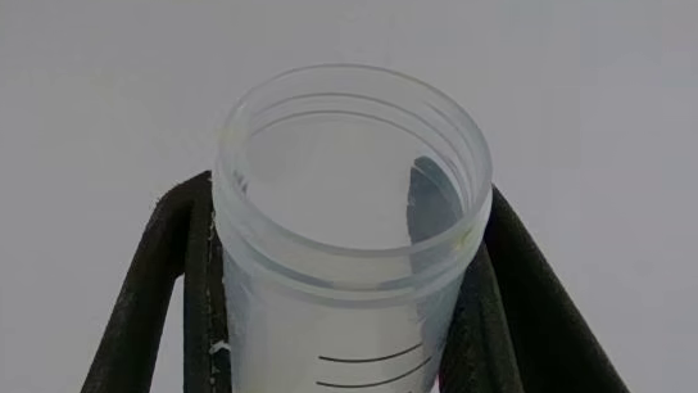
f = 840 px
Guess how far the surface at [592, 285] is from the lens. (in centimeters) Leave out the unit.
32.5
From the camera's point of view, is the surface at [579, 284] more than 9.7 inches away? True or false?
True
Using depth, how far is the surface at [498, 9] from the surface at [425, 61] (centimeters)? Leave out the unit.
3.8
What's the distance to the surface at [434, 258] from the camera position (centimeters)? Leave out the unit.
13.7
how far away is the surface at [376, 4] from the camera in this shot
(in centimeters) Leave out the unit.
36.1
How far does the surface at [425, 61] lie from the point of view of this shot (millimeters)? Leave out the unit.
353
